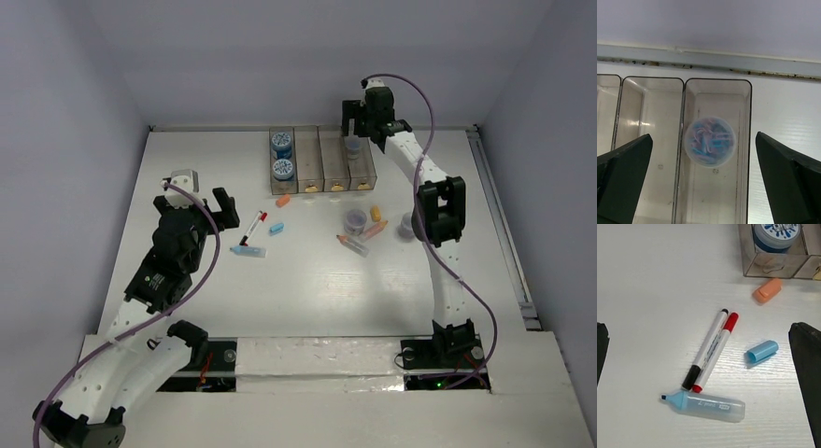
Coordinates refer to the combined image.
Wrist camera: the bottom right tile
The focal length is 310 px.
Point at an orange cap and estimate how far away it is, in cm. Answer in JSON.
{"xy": [767, 289], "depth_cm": 45.4}
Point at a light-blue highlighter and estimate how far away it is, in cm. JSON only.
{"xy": [709, 405], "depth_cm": 36.8}
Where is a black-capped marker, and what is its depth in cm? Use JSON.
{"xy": [706, 352], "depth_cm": 40.1}
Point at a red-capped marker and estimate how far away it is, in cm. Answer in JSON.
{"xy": [721, 344], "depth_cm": 41.1}
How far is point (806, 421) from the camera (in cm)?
39.2
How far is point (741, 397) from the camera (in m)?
0.392
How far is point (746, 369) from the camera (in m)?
0.409
